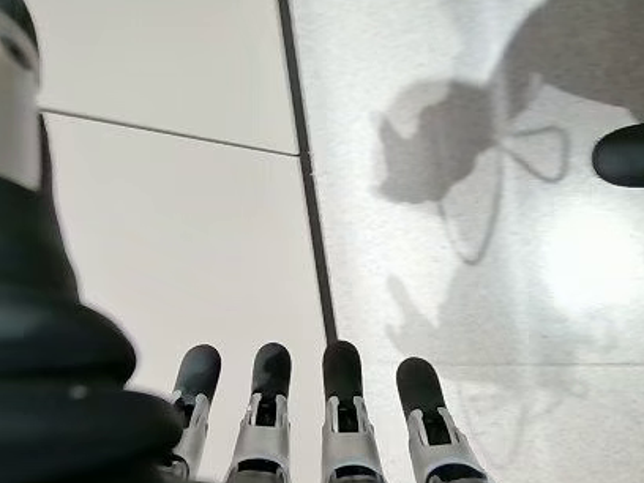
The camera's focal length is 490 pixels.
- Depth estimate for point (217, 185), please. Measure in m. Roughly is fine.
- 0.44 m
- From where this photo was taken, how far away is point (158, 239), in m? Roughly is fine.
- 0.37 m
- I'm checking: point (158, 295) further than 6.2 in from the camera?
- Yes
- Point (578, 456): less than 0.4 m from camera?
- No
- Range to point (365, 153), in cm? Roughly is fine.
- 62 cm
